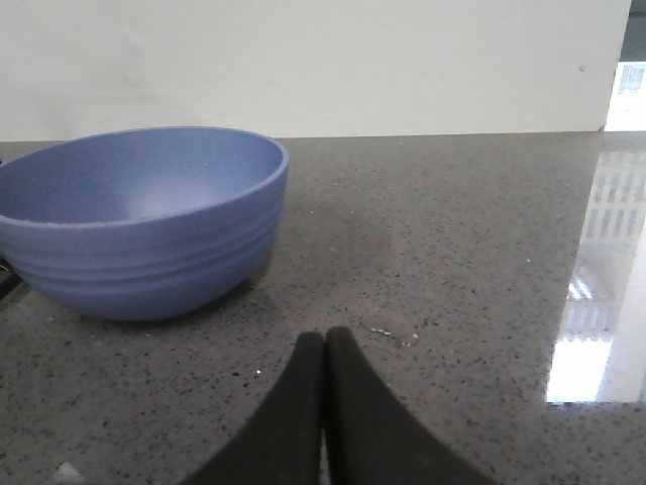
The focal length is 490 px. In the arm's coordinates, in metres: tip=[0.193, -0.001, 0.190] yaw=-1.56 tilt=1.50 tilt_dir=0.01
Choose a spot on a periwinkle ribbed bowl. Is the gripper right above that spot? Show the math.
Periwinkle ribbed bowl: pixel (137, 224)
Spot straight below the gripper: below the image
Offset right in the image ~ -0.070 m
Offset up in the image ~ 0.080 m
Image right, in the arm's axes = (cos(yaw), sin(yaw)) = (cos(-1.56), sin(-1.56)) = (0.011, -1.000)
Image up, in the arm's axes = (-sin(yaw), cos(yaw)) = (1.000, 0.011)
Move = offset right * image right + offset up * image up = -0.070 * (0.011, -1.000) + 0.080 * (1.000, 0.011) = (0.079, 0.071) m
Goal = tip + move = (0.193, -0.001) + (0.079, 0.071) = (0.272, 0.070) m
Length of the move = sqrt(0.079**2 + 0.071**2) = 0.106 m
Lined up (within 0.02 m)? 0.106 >= 0.02, so no
